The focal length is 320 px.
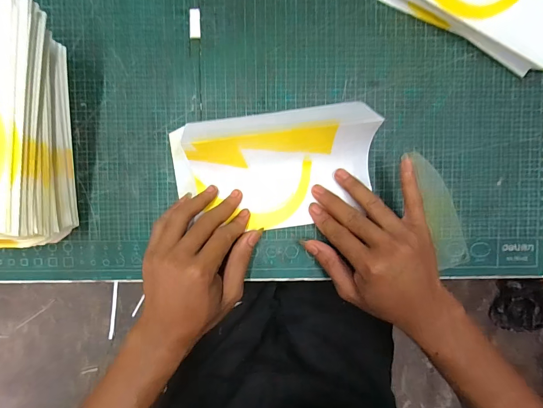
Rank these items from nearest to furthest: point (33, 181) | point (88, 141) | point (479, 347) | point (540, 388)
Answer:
point (33, 181) → point (479, 347) → point (88, 141) → point (540, 388)

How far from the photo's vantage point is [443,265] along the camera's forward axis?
13.42 inches

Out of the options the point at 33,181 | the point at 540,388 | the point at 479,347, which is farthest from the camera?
the point at 540,388

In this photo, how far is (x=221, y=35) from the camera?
33.8cm

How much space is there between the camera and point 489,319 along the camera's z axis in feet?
3.555

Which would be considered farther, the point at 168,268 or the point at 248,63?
the point at 248,63

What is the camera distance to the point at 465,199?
0.349 metres

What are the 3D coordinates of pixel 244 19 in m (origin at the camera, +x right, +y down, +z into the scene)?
(-0.028, -0.181, 0.338)

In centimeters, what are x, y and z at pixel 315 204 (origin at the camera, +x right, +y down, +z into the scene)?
(4.3, 0.2, 32.9)

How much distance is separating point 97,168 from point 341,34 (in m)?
0.280

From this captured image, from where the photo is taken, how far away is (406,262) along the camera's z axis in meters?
0.278

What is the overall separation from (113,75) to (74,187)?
0.119 meters

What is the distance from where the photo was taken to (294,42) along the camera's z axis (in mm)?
339

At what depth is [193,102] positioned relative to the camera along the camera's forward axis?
0.335 meters

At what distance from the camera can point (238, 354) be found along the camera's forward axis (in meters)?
0.399

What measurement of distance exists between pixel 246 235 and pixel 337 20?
23.4cm

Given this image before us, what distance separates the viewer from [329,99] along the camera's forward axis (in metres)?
0.344

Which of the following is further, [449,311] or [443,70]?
[443,70]

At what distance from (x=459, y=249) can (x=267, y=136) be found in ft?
0.752

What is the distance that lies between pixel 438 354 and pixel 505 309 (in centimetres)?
103.5

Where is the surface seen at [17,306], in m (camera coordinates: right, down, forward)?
(-0.818, 0.330, 0.978)

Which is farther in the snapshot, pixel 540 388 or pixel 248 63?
pixel 540 388

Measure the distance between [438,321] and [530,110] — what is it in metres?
0.241
